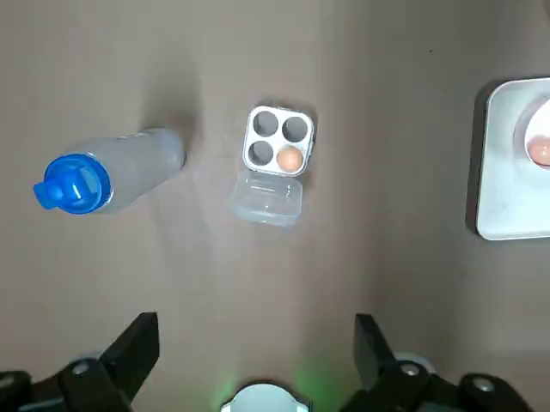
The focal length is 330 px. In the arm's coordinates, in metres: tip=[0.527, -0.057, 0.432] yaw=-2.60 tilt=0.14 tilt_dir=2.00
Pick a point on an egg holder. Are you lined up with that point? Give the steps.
Egg holder: at (281, 128)
Going straight down, the gripper lands at: (279, 175)
Error right in the image: about 0.004 m
Error up in the image: about 0.076 m
Image right, in the arm's axes = (cos(yaw), sin(yaw)) = (cos(-2.60), sin(-2.60)) = (-0.857, -0.516)
Image up, in the arm's axes = (-sin(yaw), cos(yaw)) = (0.516, -0.857)
Move = error right * image right + error up * image up = 0.004 * (-0.857, -0.516) + 0.076 * (0.516, -0.857) = (0.036, -0.067) m
New position = tip + move = (0.527, -0.057) + (0.036, -0.067) = (0.563, -0.124) m
Length of the move = sqrt(0.036^2 + (-0.067)^2) = 0.076 m
Lined up (within 0.02 m)? 0.076 >= 0.02, so no
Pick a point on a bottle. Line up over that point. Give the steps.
Bottle: at (104, 173)
Going straight down, the gripper lands at: (279, 175)
Error right in the image: about -0.182 m
Error up in the image: about 0.037 m
Image right, in the arm's axes = (cos(yaw), sin(yaw)) = (cos(-2.60), sin(-2.60)) = (-0.857, -0.516)
Image up, in the arm's axes = (-sin(yaw), cos(yaw)) = (0.516, -0.857)
Move = error right * image right + error up * image up = -0.182 * (-0.857, -0.516) + 0.037 * (0.516, -0.857) = (0.175, 0.062) m
New position = tip + move = (0.527, -0.057) + (0.175, 0.062) = (0.702, 0.005) m
Length of the move = sqrt(0.175^2 + 0.062^2) = 0.186 m
Lined up before the move (within 0.02 m)? 0.186 >= 0.02, so no
